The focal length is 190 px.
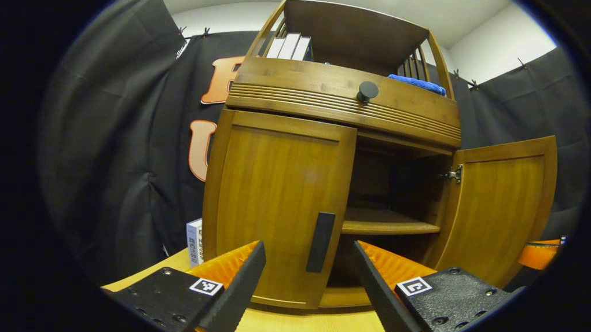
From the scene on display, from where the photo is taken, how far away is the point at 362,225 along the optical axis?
37.1 cm

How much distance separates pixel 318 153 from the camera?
0.327 metres

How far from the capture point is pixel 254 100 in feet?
1.087

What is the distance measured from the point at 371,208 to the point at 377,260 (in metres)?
0.546

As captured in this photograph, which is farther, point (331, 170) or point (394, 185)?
point (394, 185)

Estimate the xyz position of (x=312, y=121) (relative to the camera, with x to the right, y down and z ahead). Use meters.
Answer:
(0.031, -0.090, 0.323)

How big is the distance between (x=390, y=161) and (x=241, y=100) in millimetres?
561

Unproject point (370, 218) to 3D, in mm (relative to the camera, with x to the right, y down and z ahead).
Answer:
(195, 161, 444)

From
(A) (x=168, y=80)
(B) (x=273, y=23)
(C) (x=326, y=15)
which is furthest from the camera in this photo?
(A) (x=168, y=80)

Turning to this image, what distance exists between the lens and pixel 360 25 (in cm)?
48.9

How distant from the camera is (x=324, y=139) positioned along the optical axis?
32.5 centimetres

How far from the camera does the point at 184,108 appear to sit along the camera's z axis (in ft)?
2.522

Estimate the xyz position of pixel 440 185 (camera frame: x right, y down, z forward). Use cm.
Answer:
(34.9, 6.1, 34.8)

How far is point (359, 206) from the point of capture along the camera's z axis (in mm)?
634

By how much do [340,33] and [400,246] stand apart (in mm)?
940

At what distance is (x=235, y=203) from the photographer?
330 millimetres

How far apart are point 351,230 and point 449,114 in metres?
0.377

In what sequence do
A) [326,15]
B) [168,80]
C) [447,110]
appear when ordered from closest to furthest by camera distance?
[447,110], [326,15], [168,80]

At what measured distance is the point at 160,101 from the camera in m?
0.703

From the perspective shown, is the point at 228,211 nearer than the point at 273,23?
Yes

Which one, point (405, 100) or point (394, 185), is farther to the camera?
point (394, 185)

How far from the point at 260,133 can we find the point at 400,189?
0.515 meters

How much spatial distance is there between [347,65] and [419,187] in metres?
0.659
